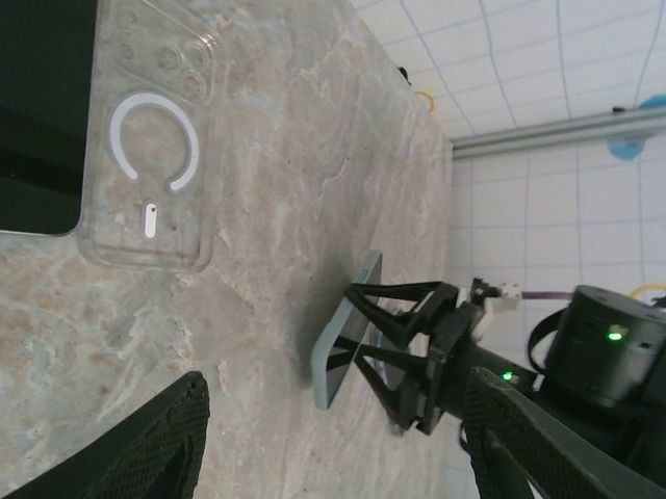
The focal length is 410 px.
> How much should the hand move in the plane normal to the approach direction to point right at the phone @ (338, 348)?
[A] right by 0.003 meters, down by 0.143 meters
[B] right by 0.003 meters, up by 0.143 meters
A
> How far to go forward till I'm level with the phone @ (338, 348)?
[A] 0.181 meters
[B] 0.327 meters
A
